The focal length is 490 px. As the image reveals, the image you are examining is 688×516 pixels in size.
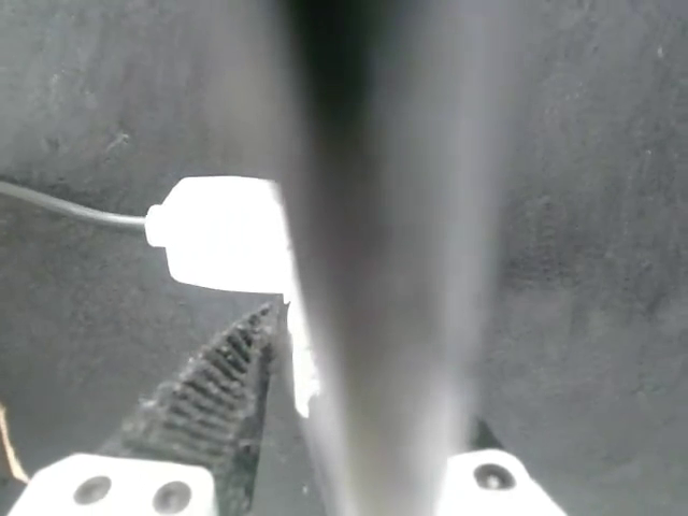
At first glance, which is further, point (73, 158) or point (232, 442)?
point (73, 158)

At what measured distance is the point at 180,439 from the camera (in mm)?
83

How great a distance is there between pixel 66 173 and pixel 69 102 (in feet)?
0.073

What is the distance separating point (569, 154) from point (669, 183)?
3.2 cm

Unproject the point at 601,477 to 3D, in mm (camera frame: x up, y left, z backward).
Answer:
(-97, -112, -209)

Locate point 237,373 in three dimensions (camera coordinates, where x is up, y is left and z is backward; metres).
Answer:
(-0.025, 0.021, -0.100)

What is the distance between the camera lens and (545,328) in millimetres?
170

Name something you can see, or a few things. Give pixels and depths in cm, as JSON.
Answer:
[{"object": "white plug", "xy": [215, 234], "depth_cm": 14.1}]

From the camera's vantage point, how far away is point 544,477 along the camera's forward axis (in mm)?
210

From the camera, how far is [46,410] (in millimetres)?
200

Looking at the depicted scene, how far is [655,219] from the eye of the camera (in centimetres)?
14.8

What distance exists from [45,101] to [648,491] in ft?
0.898

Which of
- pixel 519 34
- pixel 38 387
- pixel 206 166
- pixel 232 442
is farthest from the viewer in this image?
pixel 38 387

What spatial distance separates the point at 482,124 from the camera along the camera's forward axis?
134 mm

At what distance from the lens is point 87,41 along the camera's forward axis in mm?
129

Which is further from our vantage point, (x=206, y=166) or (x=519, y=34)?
(x=206, y=166)

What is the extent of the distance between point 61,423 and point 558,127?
216 mm

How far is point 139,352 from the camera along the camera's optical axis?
18.3 centimetres
